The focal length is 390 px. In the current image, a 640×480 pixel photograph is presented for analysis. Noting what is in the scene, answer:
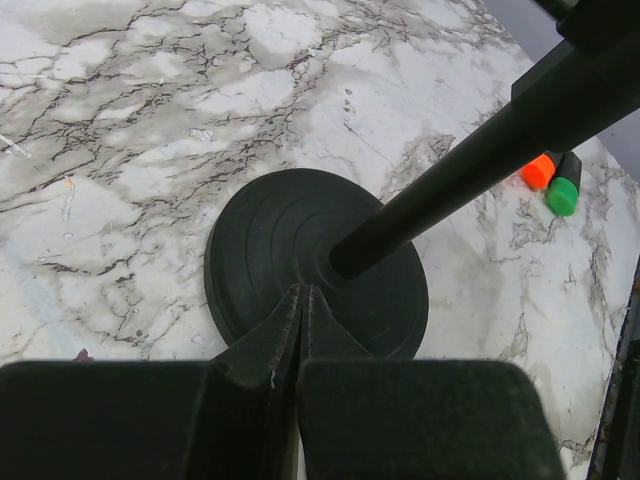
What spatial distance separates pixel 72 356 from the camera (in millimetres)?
128

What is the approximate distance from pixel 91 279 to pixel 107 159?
5.4 centimetres

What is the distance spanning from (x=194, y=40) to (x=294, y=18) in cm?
9.2

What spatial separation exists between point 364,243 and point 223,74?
0.137m

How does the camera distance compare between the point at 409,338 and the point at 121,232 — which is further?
the point at 409,338

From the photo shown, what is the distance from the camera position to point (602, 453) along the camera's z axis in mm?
239

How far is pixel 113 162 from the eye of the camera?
6.48 inches

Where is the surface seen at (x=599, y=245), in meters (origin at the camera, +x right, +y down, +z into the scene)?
(0.260, 0.001, 0.365)

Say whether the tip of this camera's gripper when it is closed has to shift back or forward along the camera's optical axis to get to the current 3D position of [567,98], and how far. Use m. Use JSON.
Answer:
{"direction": "back", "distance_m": 0.064}

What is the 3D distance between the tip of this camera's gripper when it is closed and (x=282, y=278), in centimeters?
1.8

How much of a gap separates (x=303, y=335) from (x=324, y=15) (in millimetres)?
288

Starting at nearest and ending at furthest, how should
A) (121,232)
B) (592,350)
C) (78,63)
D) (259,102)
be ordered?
(121,232), (78,63), (259,102), (592,350)

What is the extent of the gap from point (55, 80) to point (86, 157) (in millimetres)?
41

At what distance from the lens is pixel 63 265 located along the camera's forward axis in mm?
139

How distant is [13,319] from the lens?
0.125 meters

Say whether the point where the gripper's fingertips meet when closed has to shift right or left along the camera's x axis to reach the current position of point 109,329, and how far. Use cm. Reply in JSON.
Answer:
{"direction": "left", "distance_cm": 6.9}

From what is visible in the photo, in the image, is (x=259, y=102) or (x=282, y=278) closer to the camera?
(x=282, y=278)

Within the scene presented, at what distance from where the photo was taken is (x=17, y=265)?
132mm

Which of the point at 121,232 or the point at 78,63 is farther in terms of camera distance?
the point at 78,63

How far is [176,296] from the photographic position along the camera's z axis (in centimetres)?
15.3

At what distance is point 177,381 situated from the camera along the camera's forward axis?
0.033m

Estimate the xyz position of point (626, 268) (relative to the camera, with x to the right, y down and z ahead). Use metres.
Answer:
(0.291, 0.023, 0.372)

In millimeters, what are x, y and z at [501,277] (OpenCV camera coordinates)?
(121, 22, 265)

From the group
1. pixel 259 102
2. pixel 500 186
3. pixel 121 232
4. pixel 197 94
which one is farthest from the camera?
pixel 500 186

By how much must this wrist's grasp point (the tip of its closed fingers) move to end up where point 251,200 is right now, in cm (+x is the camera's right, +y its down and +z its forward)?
(-2.5, -3.9, 2.5)

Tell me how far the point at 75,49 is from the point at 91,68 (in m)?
0.012

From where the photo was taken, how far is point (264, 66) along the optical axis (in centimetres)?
24.0
